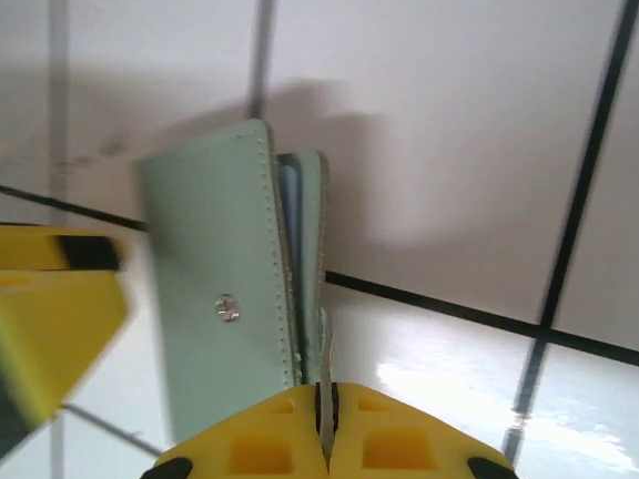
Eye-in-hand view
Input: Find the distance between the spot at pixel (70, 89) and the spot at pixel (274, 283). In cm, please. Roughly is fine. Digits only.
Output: 13
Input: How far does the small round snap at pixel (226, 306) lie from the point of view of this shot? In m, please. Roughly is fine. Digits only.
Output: 0.13
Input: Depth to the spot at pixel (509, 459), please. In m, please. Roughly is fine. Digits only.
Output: 0.13
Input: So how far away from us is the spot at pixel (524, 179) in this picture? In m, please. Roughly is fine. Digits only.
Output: 0.12
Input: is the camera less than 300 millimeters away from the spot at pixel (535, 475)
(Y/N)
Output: Y.
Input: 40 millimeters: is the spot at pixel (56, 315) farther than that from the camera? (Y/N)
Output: Y.
